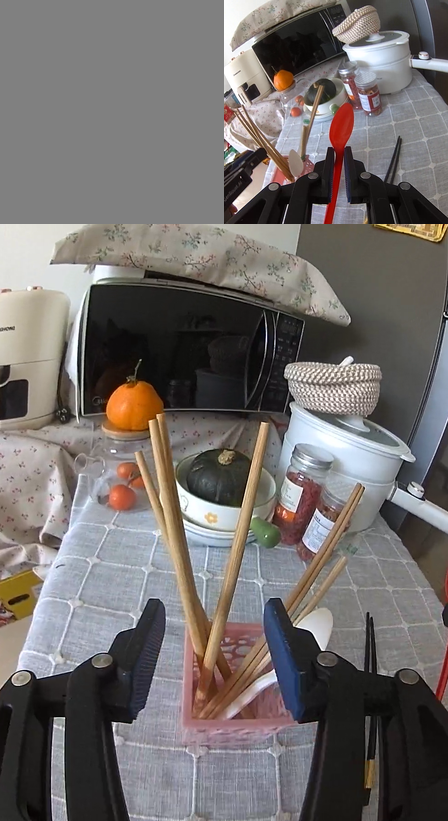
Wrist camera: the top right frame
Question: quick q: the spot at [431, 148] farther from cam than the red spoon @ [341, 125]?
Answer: Yep

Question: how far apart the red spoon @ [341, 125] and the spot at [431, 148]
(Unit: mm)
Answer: I'd say 242 mm.

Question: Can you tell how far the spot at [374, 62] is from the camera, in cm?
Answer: About 33.2 cm.

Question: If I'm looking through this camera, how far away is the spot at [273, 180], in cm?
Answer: I'd estimate 19.8 cm.

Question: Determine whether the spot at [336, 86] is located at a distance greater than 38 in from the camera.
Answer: Nope

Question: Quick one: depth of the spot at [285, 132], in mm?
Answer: Depth: 463 mm.

